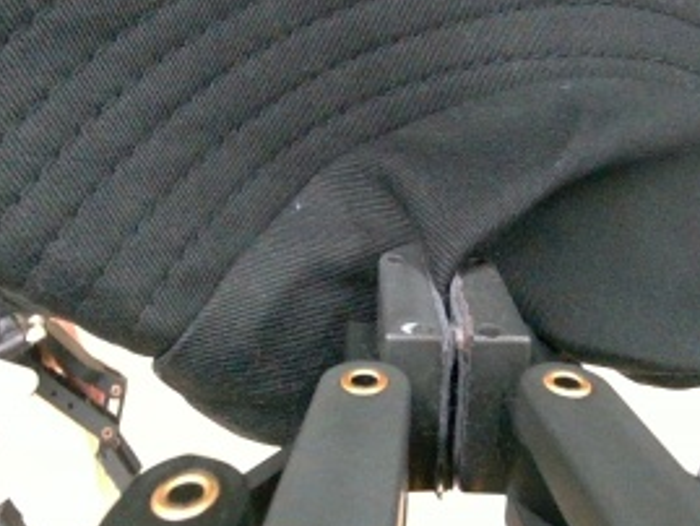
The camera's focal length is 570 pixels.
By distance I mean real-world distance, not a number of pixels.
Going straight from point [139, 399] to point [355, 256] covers 367 millimeters.
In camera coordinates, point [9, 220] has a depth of 93 millimeters.
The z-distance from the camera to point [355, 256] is 103 millimeters.
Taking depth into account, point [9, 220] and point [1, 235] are 7 millimeters apart.
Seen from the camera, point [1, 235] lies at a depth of 98 millimeters.
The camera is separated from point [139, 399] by 421 millimeters.
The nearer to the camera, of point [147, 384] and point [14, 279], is point [14, 279].
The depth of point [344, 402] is 67 millimeters.
